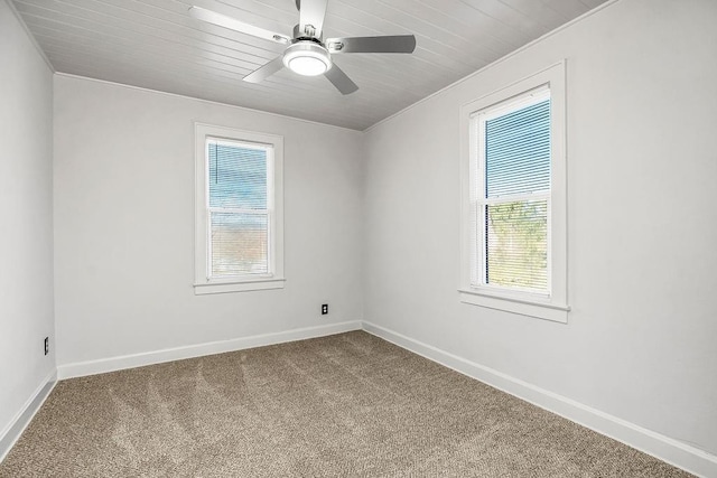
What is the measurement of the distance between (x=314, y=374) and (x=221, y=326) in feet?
4.03

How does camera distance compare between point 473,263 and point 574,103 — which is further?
point 473,263

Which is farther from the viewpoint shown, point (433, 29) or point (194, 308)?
point (194, 308)

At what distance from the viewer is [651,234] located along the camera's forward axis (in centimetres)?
202

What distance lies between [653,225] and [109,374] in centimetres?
414

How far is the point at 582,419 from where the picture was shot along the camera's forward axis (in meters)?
2.34

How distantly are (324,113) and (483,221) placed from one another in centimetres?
210

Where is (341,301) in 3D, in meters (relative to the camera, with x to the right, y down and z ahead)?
(-0.21, 0.77, 4.56)

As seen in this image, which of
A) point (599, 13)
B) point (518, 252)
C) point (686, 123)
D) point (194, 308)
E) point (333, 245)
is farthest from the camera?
point (333, 245)

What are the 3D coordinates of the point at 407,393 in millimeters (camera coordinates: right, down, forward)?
(370, 1175, 2812)

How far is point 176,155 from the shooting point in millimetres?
3570

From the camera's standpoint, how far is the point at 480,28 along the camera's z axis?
7.93 ft

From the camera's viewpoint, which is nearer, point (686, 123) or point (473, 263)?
point (686, 123)

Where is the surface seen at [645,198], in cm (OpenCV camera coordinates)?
(159, -22, 204)

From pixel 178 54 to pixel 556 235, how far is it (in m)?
2.99

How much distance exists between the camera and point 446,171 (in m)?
3.39

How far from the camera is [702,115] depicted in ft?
6.02

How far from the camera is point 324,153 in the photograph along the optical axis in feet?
14.6

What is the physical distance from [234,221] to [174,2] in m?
2.14

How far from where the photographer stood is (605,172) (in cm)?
222

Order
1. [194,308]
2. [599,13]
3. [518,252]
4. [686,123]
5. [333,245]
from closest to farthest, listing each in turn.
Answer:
[686,123], [599,13], [518,252], [194,308], [333,245]

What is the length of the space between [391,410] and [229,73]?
9.53 feet

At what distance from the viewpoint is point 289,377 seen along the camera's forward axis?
10.3ft
